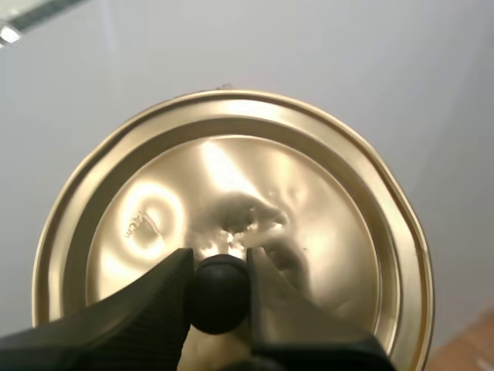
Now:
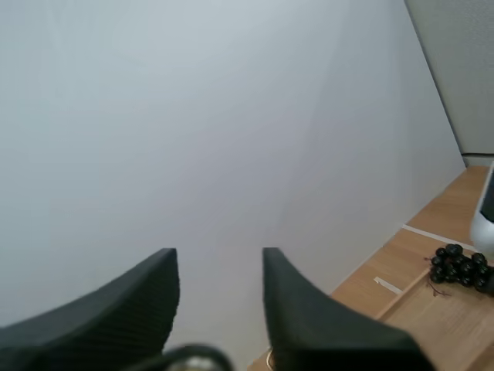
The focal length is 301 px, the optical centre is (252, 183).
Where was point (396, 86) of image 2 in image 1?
out of view
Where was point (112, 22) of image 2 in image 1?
[191, 30]
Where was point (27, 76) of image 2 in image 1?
[83, 103]
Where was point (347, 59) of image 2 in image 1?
[477, 78]
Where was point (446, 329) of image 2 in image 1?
out of view
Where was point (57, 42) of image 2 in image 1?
[121, 59]
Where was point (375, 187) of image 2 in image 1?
[479, 235]
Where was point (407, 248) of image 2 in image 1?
out of view
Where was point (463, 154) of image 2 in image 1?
out of view
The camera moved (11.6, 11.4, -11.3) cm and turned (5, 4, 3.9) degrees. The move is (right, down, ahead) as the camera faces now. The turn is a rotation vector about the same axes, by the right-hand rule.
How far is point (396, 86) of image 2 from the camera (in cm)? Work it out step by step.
In image 1: out of view, so can't triangulate
Estimated depth ≈ 68.5 cm
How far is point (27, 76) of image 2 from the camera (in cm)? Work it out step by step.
In image 1: (83, 103)
Lens distortion: small
Without the rotation = (83, 103) rotated by (-5, -4, -3.9) degrees = (53, 140)
Parallax in y = 140 - 76 = 64 px
Pixels from centre = 140 - 183 = -43 px
Depth = (focal length × move down - pixels from centre × move ahead) / parallax = (301 × 11.4 - (-43) × (-11.3)) / 64 = (3431.4 - 485.9) / 64 = 2945.5 / 64 = 46.0 cm
